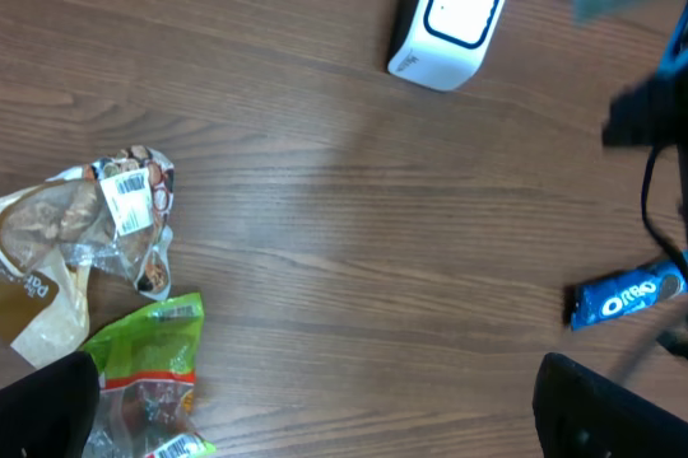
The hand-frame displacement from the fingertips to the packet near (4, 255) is 25 cm to the left, 9 cm down and 22 cm forward.
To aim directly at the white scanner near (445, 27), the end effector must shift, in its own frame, up.
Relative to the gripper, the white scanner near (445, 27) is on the right.
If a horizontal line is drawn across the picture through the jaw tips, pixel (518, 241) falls above it.
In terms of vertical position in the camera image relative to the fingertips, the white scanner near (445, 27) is further up.
